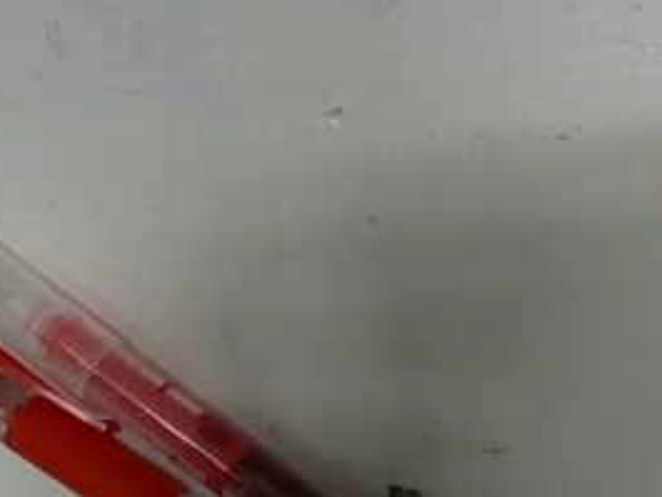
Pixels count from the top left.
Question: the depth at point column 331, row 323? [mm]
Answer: ~146 mm

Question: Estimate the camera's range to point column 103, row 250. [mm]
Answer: ~156 mm

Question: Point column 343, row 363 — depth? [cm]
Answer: ~14.7 cm

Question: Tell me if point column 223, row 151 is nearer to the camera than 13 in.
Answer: yes

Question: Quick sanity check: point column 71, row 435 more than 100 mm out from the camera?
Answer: yes

